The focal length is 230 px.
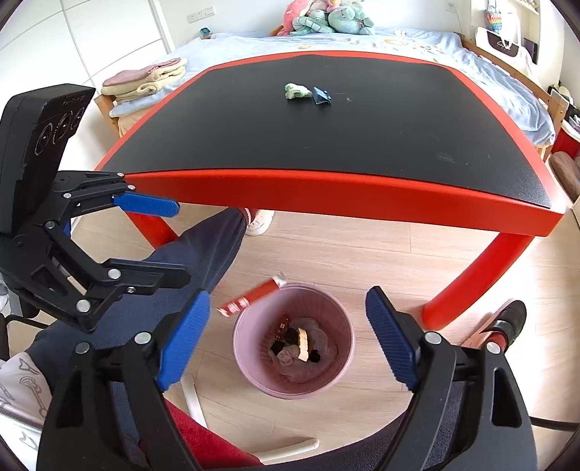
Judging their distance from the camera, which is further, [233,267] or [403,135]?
[233,267]

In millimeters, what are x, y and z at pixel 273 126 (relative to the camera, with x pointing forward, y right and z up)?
(250, -19, 126)

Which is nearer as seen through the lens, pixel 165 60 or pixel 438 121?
pixel 438 121

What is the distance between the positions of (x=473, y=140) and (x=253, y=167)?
0.843ft

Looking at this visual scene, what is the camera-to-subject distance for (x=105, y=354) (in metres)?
0.06

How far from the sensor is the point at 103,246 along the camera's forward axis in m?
0.86

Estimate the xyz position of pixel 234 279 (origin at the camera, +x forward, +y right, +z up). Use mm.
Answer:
(684, -167, -134)

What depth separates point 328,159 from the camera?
0.20 meters

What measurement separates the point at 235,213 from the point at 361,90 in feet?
1.35

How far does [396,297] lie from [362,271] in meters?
0.12

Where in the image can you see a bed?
(419,45)

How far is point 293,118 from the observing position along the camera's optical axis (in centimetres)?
25.4

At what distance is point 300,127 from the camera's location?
0.788 ft

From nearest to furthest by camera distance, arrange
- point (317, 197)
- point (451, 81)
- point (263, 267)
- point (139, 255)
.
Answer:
point (317, 197)
point (451, 81)
point (263, 267)
point (139, 255)

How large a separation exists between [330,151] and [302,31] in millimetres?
1388

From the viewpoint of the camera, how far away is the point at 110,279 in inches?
3.81

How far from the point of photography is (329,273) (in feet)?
2.14

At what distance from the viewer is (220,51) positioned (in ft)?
2.92
